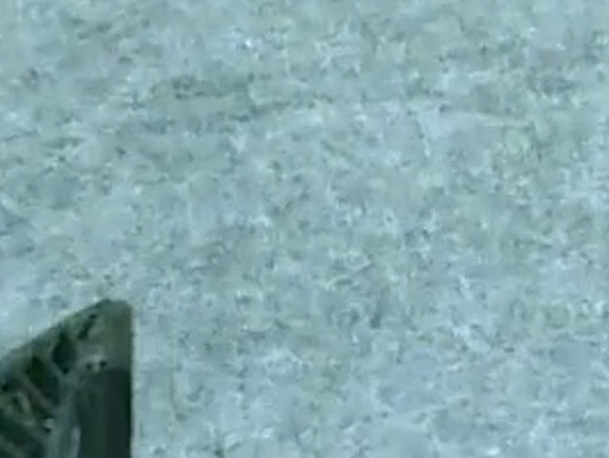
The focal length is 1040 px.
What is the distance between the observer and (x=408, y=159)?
0.206 m

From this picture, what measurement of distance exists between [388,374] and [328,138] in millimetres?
46

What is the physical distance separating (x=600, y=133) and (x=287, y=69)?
0.064 meters

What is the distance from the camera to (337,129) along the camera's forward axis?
205 mm

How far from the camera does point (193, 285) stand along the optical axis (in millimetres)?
194

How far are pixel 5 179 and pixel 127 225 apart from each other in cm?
2.5

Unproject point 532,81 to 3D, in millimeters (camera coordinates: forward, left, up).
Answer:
(213, -45, 30)

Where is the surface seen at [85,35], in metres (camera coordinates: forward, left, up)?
(0.201, 0.043, 0.038)

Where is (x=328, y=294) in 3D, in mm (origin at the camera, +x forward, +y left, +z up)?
(199, -4, -12)

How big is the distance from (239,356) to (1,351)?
4.3cm

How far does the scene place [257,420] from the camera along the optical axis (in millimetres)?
192

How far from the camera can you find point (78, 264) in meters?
0.192

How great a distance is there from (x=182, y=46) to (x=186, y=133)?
0.060 feet

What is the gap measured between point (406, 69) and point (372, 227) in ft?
0.109

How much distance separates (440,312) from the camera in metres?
0.203

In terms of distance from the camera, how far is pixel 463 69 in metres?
0.211

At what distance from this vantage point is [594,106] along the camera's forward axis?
8.45 inches

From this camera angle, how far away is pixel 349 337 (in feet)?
0.653
